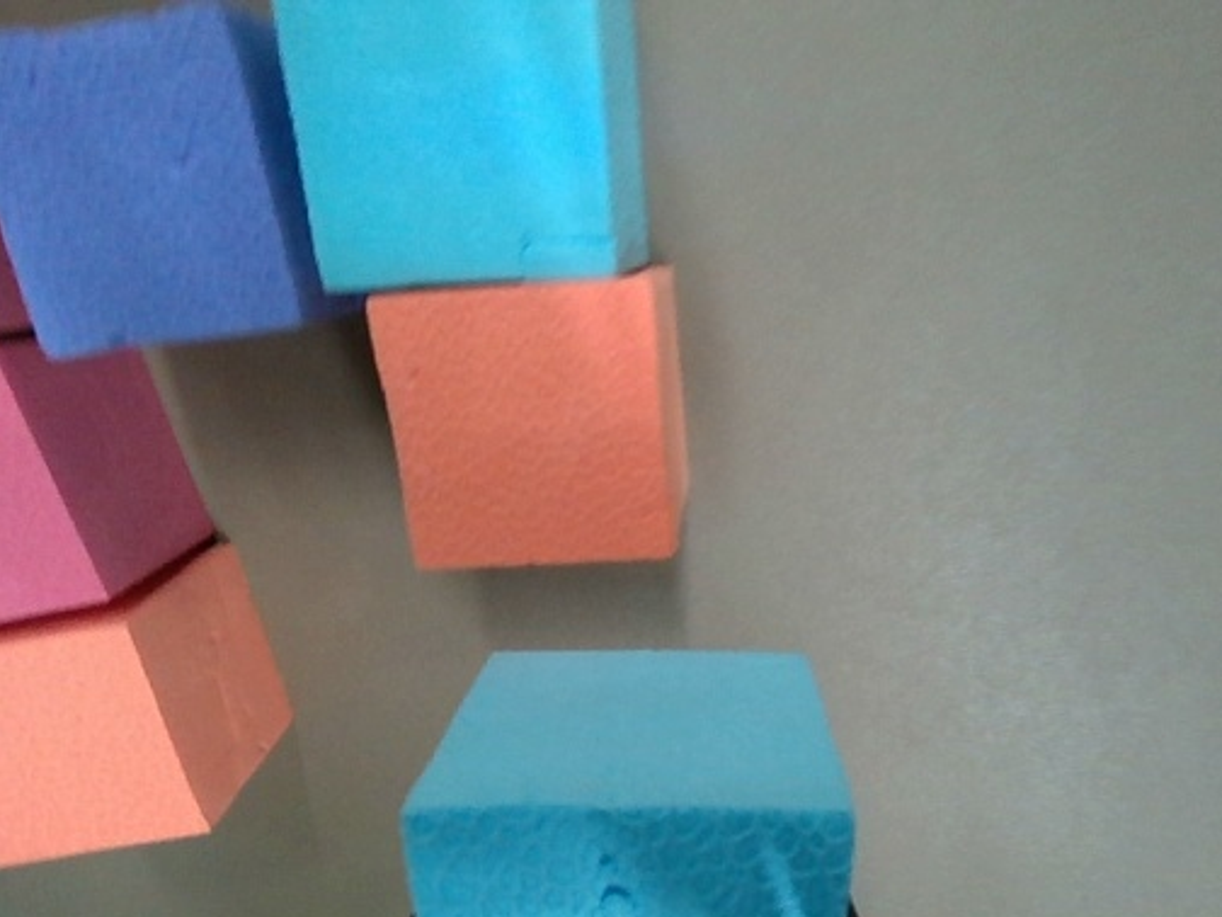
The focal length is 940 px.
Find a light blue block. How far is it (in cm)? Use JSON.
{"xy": [629, 818], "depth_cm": 12.0}
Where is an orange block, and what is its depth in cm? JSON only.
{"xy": [537, 406], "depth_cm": 19.4}
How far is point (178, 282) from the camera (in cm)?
18.8
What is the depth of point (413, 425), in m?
0.196
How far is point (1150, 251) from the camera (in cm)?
23.4
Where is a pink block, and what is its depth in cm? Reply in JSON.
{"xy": [56, 486], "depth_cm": 20.9}
